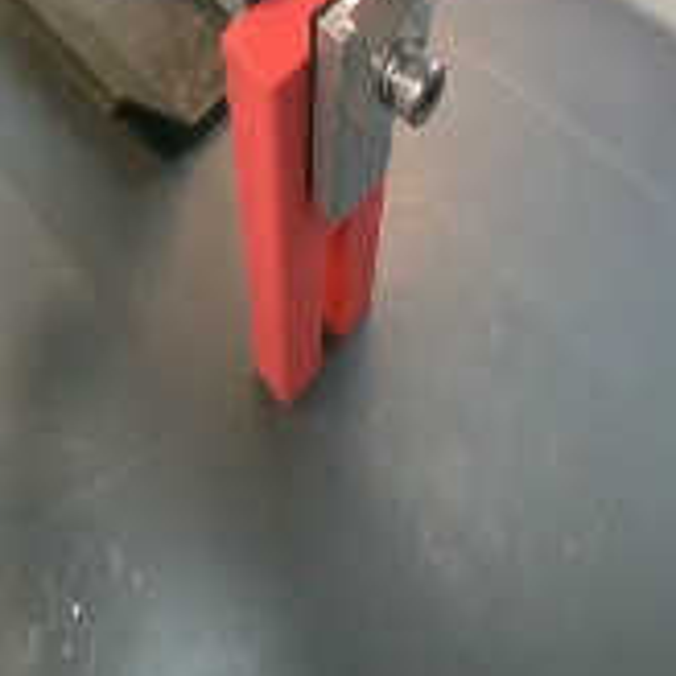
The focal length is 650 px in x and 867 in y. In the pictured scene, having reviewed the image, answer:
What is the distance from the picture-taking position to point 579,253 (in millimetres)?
225

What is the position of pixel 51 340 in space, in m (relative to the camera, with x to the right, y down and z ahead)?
(-0.094, 0.001, 0.203)

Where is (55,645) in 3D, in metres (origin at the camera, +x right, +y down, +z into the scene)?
(-0.075, 0.062, 0.170)

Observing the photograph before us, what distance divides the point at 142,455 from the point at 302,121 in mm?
99

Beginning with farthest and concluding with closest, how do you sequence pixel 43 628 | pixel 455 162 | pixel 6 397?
pixel 455 162
pixel 6 397
pixel 43 628

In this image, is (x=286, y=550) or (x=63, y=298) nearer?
(x=286, y=550)

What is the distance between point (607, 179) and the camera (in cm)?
23.8

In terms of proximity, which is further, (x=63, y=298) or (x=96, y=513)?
(x=63, y=298)

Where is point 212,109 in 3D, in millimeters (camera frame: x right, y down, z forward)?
(-48, -65, 236)

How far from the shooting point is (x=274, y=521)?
18.6cm

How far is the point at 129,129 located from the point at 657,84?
0.677 ft

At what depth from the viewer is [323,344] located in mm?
208

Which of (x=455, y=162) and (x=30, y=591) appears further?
(x=455, y=162)

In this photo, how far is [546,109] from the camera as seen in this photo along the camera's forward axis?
9.83 inches

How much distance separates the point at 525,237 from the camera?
227 mm

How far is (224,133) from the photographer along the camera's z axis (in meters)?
0.239

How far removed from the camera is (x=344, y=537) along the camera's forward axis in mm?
186

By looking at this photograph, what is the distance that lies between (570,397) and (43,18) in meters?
0.198

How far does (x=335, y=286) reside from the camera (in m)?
0.198

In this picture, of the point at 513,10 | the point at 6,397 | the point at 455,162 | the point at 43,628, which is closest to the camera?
the point at 43,628

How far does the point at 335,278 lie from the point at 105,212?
0.293 ft

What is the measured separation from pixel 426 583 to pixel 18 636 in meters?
0.111

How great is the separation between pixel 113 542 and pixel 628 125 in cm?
21.3
